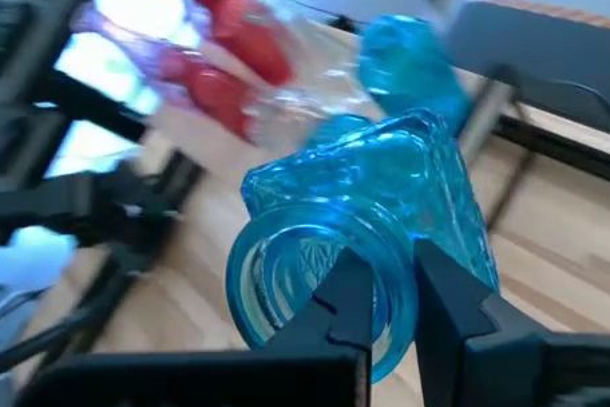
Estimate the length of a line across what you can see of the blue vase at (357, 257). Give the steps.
True span ≈ 7.3 cm
Opposite edges: (230, 305), (479, 212)
Span in pixels = √((479 - 230)² + (305 - 212)²) = 266 px
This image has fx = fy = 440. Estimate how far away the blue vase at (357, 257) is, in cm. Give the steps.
Depth = focal length × true span / span in pixels = 440 × 7.3 / 266 = 12.1 cm
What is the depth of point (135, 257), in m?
0.669
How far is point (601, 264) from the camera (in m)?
0.399
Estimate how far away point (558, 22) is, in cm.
136.4
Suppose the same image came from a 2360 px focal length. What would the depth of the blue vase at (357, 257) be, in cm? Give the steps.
Depth = focal length × true span / span in pixels = 2360 × 7.3 / 266 = 64.8 cm
